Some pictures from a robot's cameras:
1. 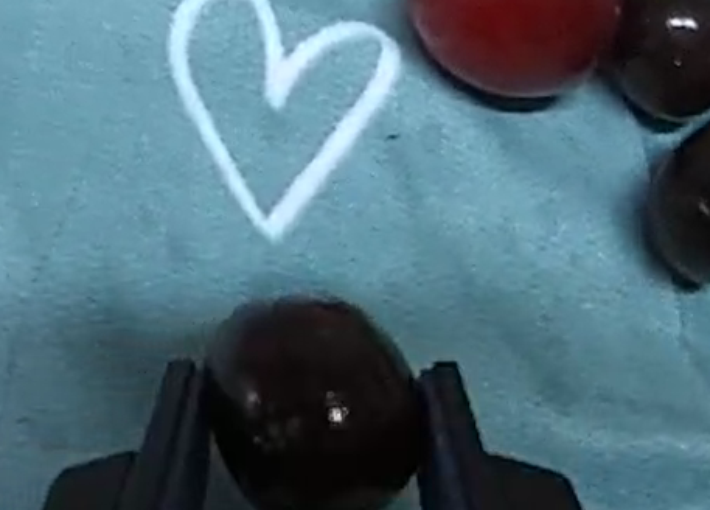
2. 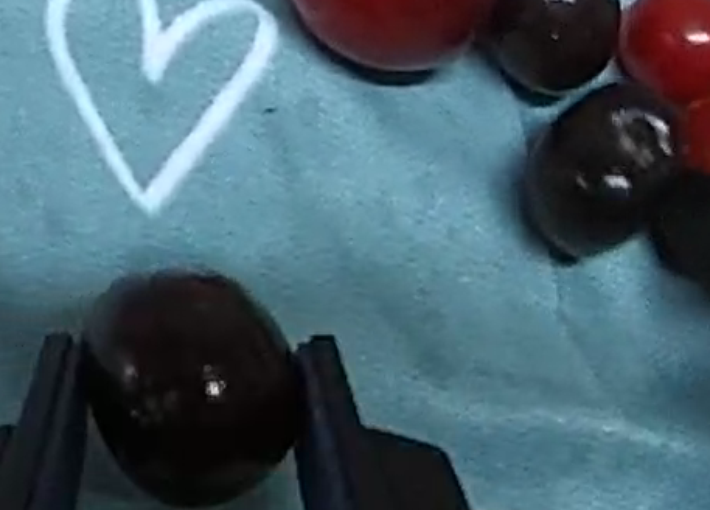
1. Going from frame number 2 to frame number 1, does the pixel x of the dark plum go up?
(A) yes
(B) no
A
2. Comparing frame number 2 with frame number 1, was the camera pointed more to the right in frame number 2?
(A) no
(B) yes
B
